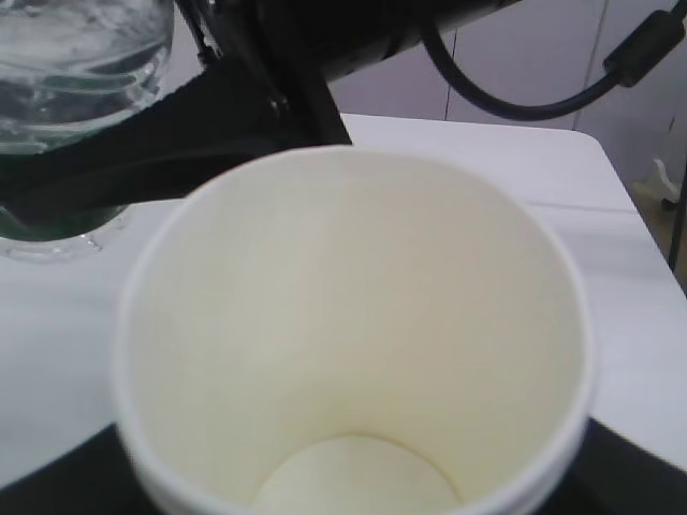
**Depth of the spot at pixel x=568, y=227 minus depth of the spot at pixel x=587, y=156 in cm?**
-10.8

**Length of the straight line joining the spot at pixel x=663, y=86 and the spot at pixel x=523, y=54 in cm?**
40.4

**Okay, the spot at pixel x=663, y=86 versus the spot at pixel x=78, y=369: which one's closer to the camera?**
spot at pixel x=78, y=369

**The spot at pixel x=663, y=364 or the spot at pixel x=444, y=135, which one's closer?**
spot at pixel x=663, y=364

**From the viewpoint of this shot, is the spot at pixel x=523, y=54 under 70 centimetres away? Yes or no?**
no

